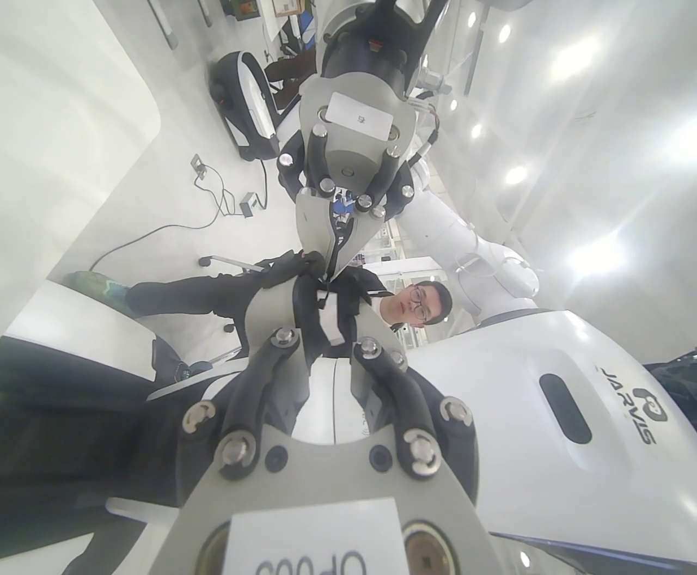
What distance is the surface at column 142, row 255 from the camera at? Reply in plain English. Looks like 112 cm.
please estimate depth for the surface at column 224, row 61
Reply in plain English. It's about 174 cm away.
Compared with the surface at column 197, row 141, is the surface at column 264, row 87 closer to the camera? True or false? False
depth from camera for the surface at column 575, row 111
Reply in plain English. Its depth is about 323 cm.
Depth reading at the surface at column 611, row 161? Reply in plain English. Estimated at 301 cm.
